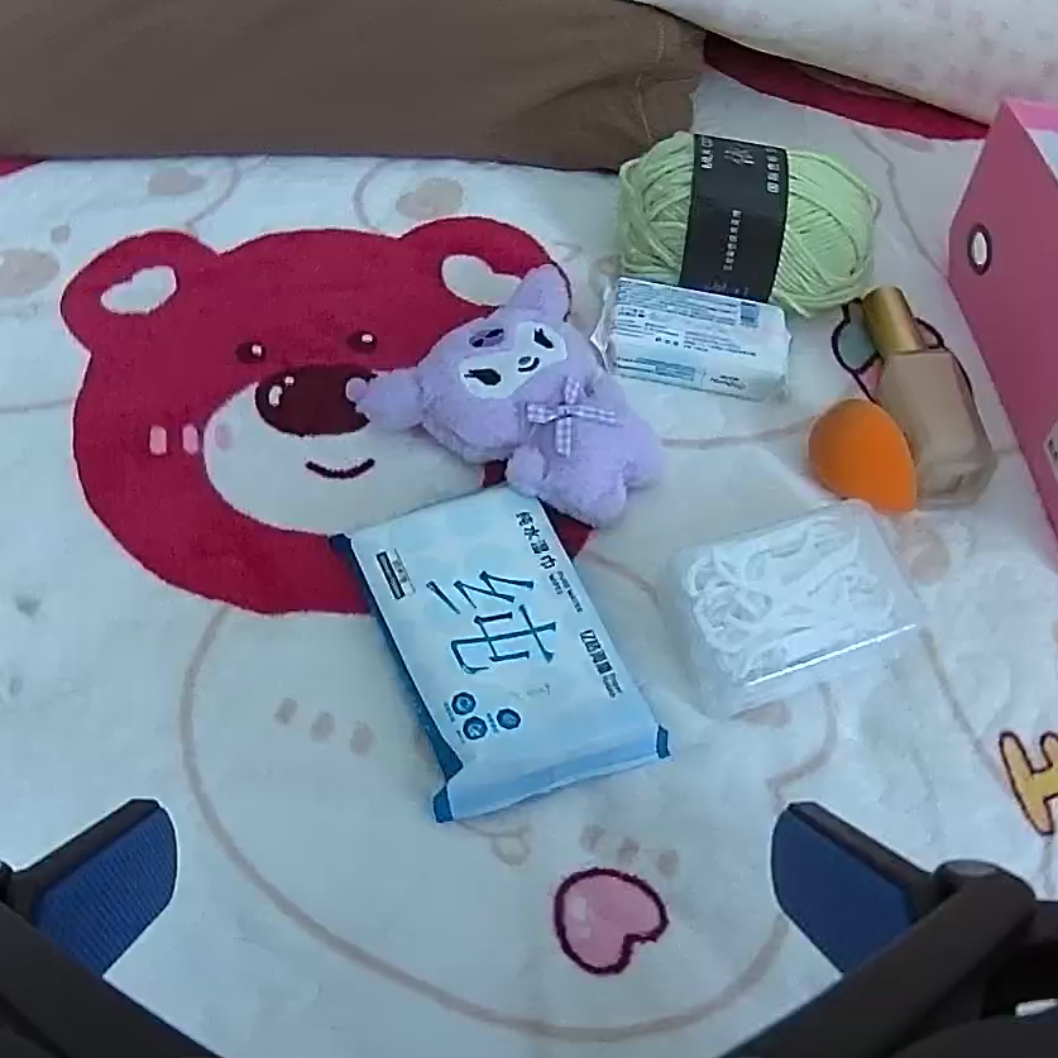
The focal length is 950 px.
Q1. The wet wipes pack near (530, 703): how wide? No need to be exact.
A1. about 7 centimetres

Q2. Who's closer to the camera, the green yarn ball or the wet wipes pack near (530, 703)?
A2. the wet wipes pack

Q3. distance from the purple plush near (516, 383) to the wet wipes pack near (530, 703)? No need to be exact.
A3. about 13 centimetres

